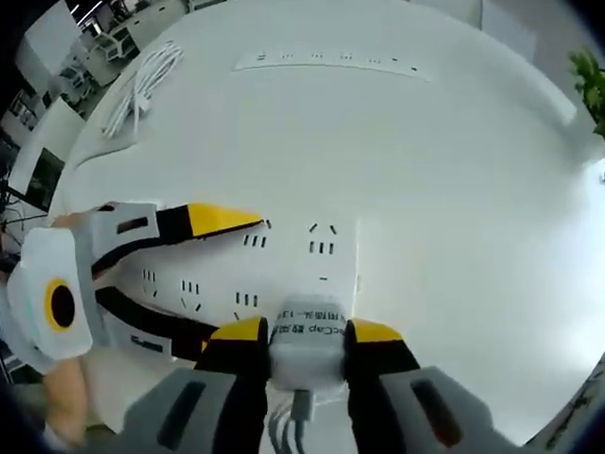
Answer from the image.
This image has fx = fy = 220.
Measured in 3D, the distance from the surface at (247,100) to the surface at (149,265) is 21 cm.
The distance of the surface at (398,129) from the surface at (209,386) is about 26 cm.
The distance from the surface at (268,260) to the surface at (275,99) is 19 cm.
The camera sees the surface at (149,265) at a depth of 16 cm.
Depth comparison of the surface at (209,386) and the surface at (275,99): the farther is the surface at (275,99).
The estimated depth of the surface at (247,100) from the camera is 23 cm.
